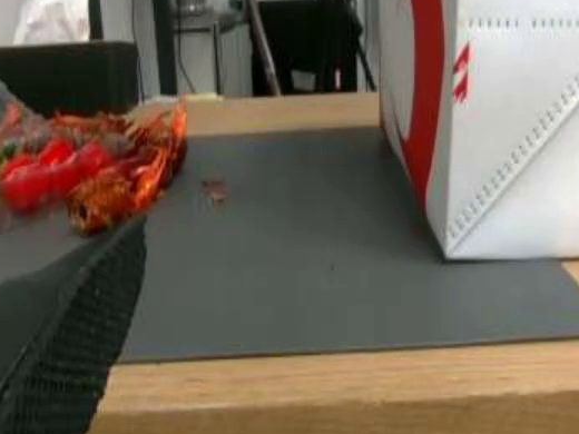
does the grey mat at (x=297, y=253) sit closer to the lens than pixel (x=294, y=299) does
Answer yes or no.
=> no
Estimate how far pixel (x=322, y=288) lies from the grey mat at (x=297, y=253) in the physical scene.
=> 45 millimetres
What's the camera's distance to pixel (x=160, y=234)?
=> 363 millimetres
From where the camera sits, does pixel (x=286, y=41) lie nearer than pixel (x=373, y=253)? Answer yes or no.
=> no
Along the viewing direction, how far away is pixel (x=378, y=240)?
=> 317 millimetres
